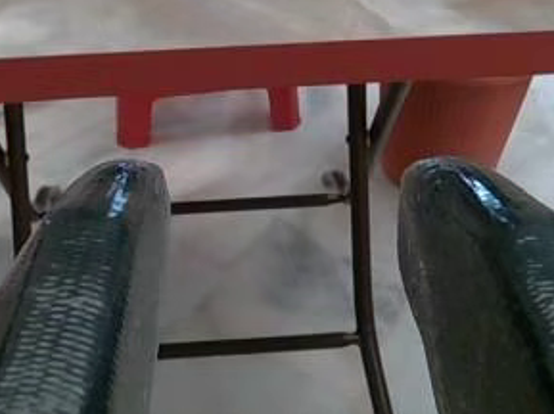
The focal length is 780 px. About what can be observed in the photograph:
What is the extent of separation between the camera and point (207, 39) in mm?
265

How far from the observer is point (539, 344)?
0.213ft

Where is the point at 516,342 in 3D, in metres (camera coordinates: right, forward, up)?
(0.020, 0.067, -0.011)

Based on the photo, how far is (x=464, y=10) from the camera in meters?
0.284

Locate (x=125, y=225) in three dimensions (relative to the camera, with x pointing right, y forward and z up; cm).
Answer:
(-1.5, 7.5, -0.2)

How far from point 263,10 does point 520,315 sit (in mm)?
229

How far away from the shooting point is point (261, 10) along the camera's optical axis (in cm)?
28.0

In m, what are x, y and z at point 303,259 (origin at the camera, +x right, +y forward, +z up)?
(0.038, 1.177, -0.075)

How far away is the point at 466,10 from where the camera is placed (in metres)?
0.285

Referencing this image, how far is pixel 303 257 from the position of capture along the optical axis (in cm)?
118.1

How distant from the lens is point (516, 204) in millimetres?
82

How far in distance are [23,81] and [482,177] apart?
205 millimetres

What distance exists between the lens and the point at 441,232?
0.090 m

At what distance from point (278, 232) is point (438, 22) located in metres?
0.944

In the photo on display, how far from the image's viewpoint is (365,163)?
84.4cm
